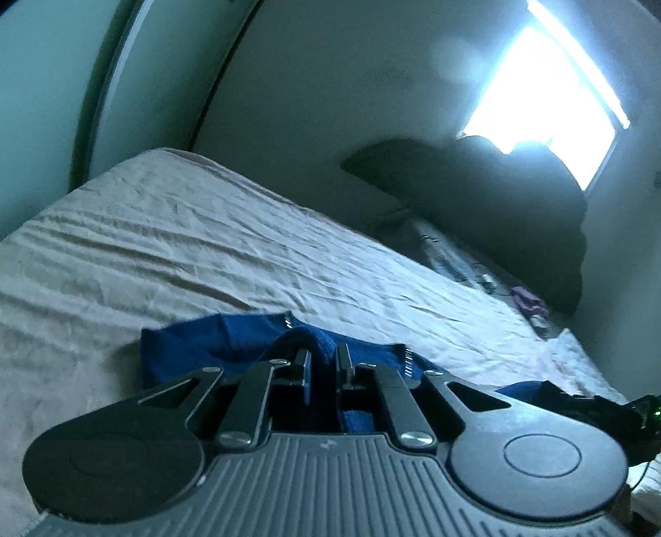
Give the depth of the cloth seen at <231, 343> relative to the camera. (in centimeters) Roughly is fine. 28cm
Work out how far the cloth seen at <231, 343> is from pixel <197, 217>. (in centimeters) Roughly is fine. 26cm
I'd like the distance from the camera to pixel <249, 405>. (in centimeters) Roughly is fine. 7cm
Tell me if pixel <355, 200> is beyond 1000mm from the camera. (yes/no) Yes
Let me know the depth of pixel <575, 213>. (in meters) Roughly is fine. 1.53m
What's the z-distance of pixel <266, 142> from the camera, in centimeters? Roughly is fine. 142cm
